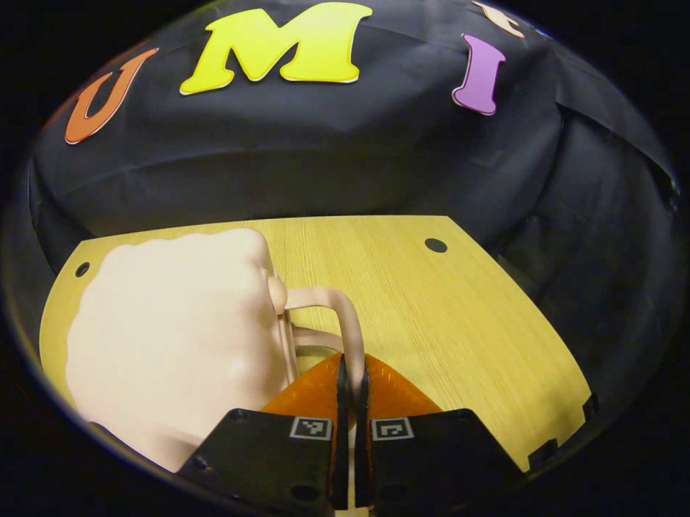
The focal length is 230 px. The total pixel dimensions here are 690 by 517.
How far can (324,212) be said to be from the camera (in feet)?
1.62

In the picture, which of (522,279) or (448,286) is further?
(522,279)

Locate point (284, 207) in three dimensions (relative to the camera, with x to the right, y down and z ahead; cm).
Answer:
(-12.9, -12.1, 45.9)

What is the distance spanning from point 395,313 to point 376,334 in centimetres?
5.1

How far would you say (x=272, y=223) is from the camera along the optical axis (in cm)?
46.4

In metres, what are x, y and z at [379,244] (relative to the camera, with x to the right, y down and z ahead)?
(0.067, -0.032, 0.447)

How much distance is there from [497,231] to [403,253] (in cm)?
42.4

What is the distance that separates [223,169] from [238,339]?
39.6cm

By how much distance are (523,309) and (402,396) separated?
0.41 meters

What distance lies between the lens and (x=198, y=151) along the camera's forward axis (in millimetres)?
321

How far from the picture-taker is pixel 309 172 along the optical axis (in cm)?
41.5

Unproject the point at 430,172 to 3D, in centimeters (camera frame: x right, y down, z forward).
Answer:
(19.3, -22.5, 46.4)

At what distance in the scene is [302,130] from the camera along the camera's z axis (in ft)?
1.14

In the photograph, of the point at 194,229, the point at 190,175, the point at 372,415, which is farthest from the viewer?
the point at 194,229

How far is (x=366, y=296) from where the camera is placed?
34.1 centimetres

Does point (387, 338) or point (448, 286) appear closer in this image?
point (387, 338)

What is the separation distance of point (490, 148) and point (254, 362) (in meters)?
0.64

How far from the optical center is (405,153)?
0.42 m

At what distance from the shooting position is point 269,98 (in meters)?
0.29

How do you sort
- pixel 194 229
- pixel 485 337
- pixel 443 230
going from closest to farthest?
pixel 485 337, pixel 194 229, pixel 443 230

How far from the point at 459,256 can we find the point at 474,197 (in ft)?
0.74

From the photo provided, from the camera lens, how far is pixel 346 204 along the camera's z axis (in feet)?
1.60
